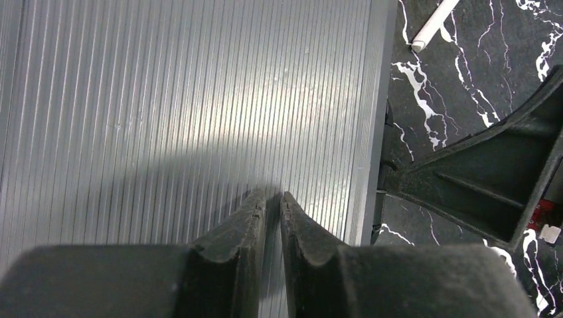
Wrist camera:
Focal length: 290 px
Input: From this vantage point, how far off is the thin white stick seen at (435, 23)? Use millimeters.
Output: 271
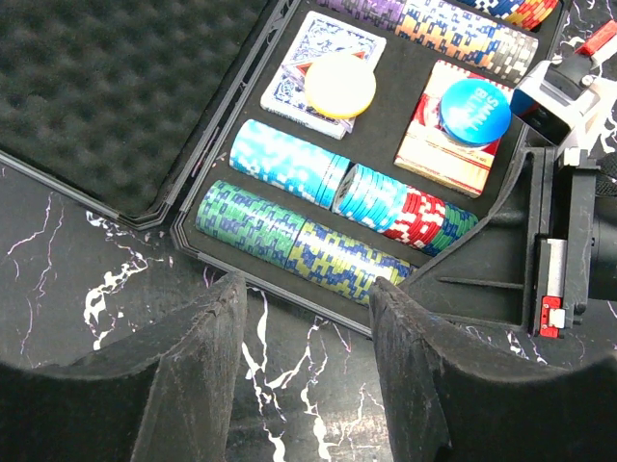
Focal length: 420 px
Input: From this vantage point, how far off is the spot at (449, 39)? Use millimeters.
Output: 317
